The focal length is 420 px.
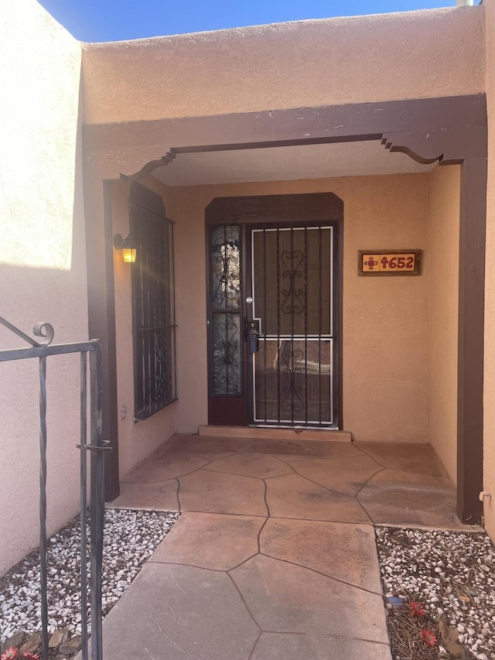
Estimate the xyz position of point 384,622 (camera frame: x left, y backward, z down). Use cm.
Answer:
(-62, -193, 133)

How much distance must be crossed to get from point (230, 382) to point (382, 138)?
2953mm

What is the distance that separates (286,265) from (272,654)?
3583 mm

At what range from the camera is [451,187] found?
3.45 m

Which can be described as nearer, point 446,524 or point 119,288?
point 446,524

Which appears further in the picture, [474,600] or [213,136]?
[213,136]

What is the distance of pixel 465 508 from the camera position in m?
2.73

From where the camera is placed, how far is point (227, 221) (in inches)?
184

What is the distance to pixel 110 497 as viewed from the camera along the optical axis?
315 cm

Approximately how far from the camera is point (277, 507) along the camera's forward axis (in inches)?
120

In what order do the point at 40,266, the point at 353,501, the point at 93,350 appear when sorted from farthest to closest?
the point at 353,501 > the point at 40,266 > the point at 93,350

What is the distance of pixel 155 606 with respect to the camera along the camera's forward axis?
2.04m

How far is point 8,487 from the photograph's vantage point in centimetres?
231

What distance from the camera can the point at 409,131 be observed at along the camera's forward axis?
9.08 feet

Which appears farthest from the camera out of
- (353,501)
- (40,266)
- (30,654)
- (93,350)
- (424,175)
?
(424,175)

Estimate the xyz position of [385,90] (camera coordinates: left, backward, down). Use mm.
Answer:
(-909, -2793, -1574)

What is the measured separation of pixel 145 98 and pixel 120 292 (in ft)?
4.83

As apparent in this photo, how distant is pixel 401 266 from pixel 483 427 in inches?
83.0

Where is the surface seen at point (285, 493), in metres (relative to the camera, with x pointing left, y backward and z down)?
(-0.29, -3.29, 1.27)

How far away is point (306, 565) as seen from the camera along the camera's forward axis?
2369 millimetres

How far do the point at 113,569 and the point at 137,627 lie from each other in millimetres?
506

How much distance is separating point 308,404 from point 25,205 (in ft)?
11.3

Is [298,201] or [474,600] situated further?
[298,201]
